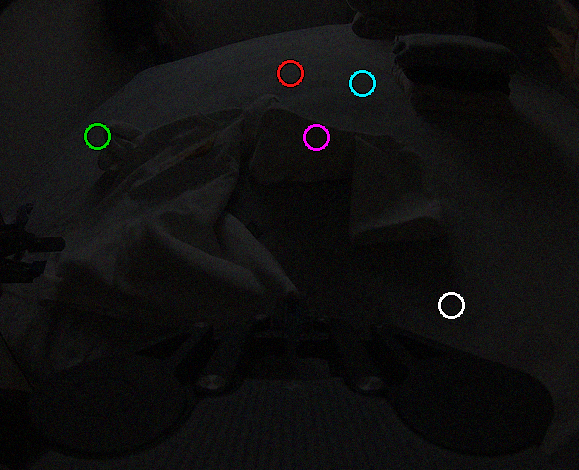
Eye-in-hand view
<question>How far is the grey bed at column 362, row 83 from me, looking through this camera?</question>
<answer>about 445 mm</answer>
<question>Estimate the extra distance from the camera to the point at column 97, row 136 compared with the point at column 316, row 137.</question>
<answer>about 443 mm</answer>
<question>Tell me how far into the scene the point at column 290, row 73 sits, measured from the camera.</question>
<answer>about 561 mm</answer>
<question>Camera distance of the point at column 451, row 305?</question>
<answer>about 168 mm</answer>
